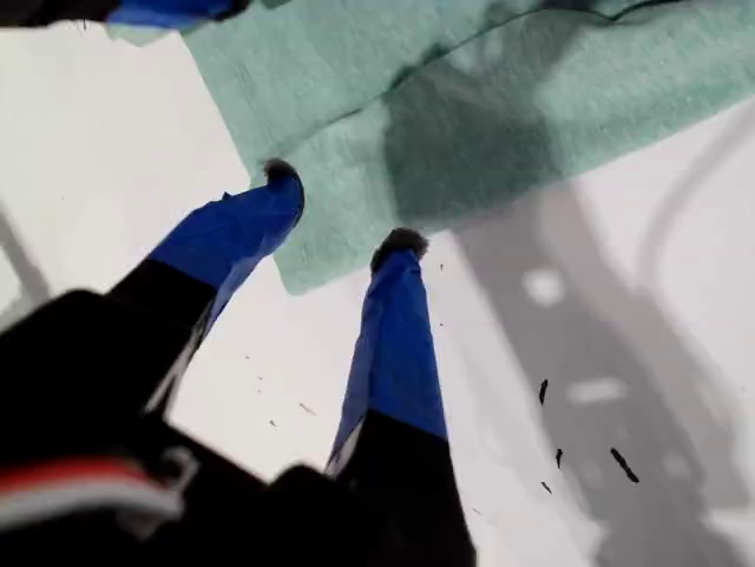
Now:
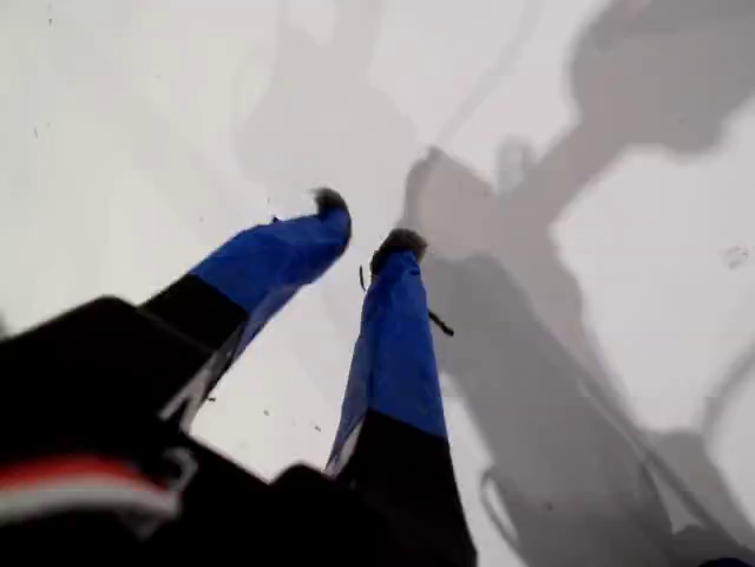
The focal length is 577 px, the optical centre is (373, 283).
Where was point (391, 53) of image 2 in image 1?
[699, 176]
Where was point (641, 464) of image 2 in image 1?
out of view
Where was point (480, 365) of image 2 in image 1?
[680, 510]
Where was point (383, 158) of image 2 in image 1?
[636, 281]
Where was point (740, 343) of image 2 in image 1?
out of view
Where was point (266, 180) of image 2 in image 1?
[454, 234]
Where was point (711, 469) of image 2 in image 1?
out of view
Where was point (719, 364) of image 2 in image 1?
out of view
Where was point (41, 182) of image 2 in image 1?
[86, 87]
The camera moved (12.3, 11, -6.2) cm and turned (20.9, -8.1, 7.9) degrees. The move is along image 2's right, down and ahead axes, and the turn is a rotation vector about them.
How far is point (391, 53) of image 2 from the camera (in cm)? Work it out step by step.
Match in image 1: (699, 176)
Lens distortion: small
With the camera's turn undone = (699, 176) rotated by (-20.9, 8.1, -7.9) degrees = (806, 335)
Disparity in x = 806 - 391 = 415 px
Pixels from centre = 806 - 373 = 433 px
Depth = (focal length * move right - pixels from centre * move ahead) / disparity = (577 * 12.3 - 433 * (-6.2)) / 415 = (7097.1 - (-2684.6)) / 415 = 9781.7 / 415 = 23.6 cm
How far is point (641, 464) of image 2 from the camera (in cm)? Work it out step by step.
Match in image 1: out of view, so can't triangulate
Estimated depth ≈ 19.4 cm
